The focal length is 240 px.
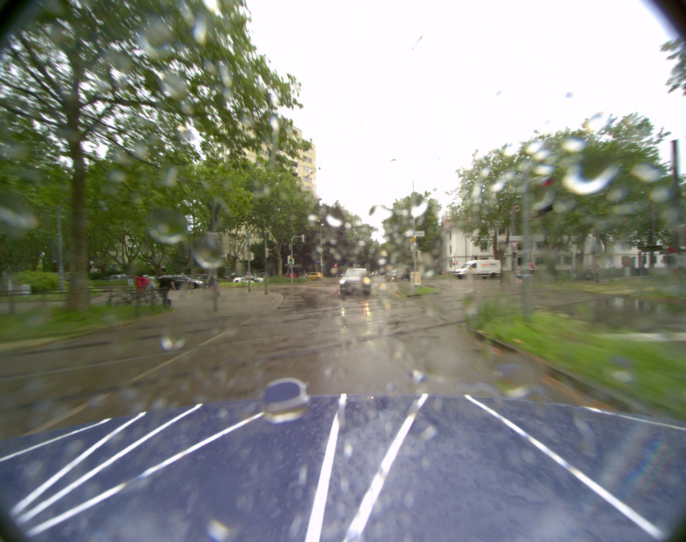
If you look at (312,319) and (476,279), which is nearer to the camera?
(312,319)

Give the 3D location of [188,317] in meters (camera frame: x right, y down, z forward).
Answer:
(-5.81, 1.65, 9.01)

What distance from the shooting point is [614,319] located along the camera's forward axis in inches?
263

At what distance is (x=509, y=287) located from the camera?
5.52 meters

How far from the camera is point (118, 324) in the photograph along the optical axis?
7.61 metres

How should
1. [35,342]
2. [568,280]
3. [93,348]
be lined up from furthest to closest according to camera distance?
1. [568,280]
2. [35,342]
3. [93,348]

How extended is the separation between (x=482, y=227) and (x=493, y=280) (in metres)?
10.5

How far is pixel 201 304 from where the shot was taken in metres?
12.4

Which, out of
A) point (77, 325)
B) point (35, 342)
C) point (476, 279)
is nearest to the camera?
point (35, 342)

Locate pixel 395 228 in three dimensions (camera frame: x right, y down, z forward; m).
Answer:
(11.86, -10.40, 55.92)

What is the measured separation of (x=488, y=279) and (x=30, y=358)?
37580 mm

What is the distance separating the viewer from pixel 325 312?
9.72 metres

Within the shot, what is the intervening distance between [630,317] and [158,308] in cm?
1559

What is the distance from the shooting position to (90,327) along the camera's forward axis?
7063mm

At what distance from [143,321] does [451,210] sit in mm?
40257

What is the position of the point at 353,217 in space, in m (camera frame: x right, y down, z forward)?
(2.22, -13.19, 56.88)

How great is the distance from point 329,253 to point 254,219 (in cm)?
2059

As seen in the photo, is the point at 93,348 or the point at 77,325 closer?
the point at 93,348

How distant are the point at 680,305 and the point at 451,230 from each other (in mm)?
44086

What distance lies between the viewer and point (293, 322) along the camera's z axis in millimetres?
7846

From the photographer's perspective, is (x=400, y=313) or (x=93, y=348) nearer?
(x=93, y=348)

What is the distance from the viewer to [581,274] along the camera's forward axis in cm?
2383

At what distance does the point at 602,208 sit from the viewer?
68.4ft
